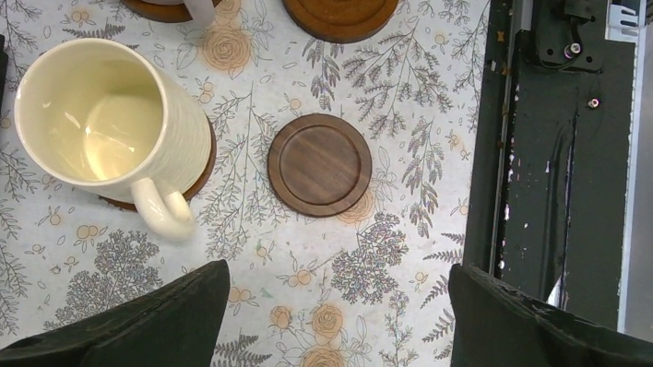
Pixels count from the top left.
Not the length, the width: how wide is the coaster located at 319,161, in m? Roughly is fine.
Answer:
Somewhere near 0.09m.
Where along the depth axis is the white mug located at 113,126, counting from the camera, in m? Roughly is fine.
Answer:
About 0.31m.
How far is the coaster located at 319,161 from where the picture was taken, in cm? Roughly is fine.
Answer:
Roughly 34cm from the viewpoint.
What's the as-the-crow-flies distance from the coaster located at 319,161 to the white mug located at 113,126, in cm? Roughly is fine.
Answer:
My estimate is 17cm.
